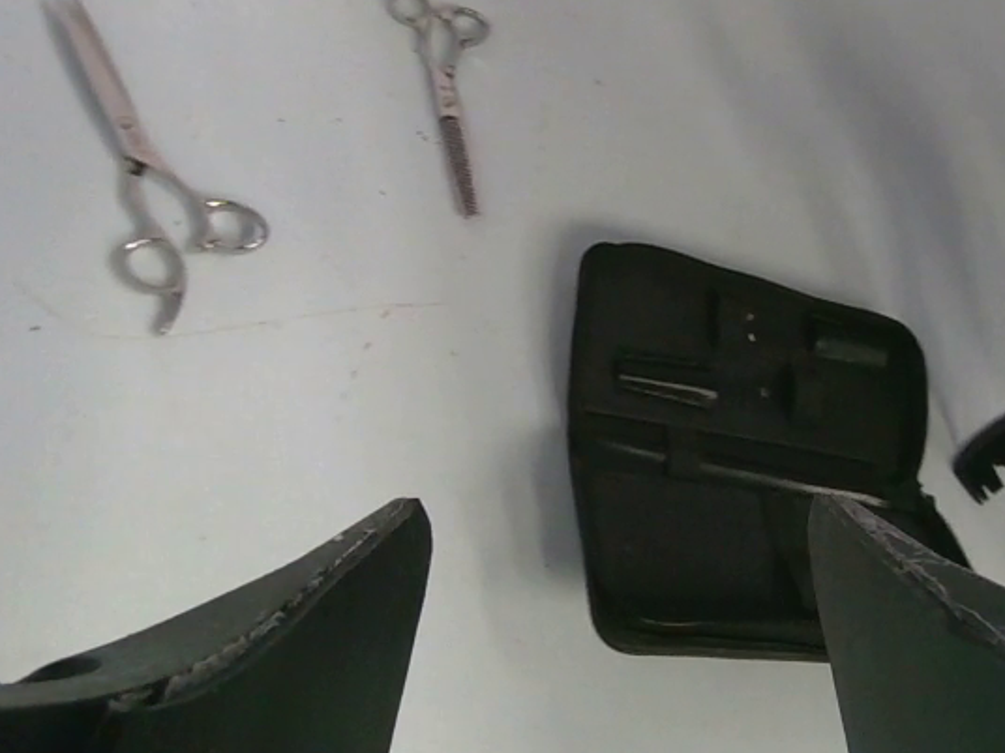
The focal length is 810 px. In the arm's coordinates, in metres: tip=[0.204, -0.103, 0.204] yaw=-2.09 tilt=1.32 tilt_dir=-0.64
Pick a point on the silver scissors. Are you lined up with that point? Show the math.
Silver scissors: at (141, 158)
Spot straight below the gripper: (409, 652)
Gap right in the picture ≈ -0.135 m
Gap up in the picture ≈ 0.196 m
Picture right, in the arm's axes = (cos(yaw), sin(yaw)) = (cos(-2.09), sin(-2.09)) = (-0.496, -0.868)
Picture up, in the arm's axes = (-sin(yaw), cos(yaw)) = (0.868, -0.496)
Move = gap right × picture right + gap up × picture up = -0.135 × (-0.496, -0.868) + 0.196 × (0.868, -0.496) = (0.237, 0.020) m
Target = tip + move = (0.204, -0.103) + (0.237, 0.020) = (0.441, -0.083) m
Distance to move = √(0.237² + 0.020²) = 0.238 m
Lined up (within 0.02 m)? 0.238 ≥ 0.02, so no
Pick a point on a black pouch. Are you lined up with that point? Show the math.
Black pouch: at (749, 386)
Spot straight below the gripper: (409, 652)
Gap right in the picture ≈ 0.163 m
Gap up in the picture ≈ 0.144 m
Picture right, in the arm's axes = (cos(yaw), sin(yaw)) = (cos(-2.09), sin(-2.09)) = (-0.496, -0.868)
Picture up, in the arm's axes = (-sin(yaw), cos(yaw)) = (0.868, -0.496)
Move = gap right × picture right + gap up × picture up = 0.163 × (-0.496, -0.868) + 0.144 × (0.868, -0.496) = (0.044, -0.213) m
Target = tip + move = (0.204, -0.103) + (0.044, -0.213) = (0.248, -0.316) m
Distance to move = √(0.044² + (-0.213)²) = 0.217 m
Lined up (within 0.02 m)? 0.217 ≥ 0.02, so no
